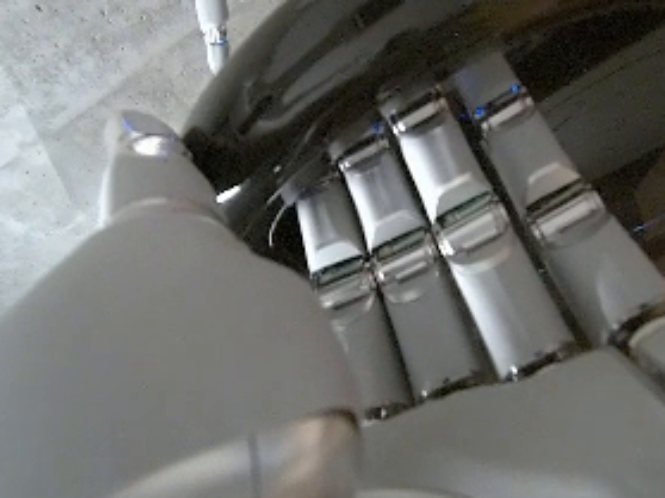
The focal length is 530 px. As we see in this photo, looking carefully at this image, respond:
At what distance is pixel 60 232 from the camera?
1.279 m

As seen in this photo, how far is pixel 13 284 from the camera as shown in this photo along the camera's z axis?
136.9 cm

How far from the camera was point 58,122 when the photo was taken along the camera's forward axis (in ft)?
3.494

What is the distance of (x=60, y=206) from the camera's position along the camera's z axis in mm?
1224

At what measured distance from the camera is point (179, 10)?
3.157 ft

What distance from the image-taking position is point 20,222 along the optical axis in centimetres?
122.7

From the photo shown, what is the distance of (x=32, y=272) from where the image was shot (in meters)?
1.359

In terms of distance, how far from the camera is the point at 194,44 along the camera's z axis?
40.09 inches

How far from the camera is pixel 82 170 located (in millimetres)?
1165
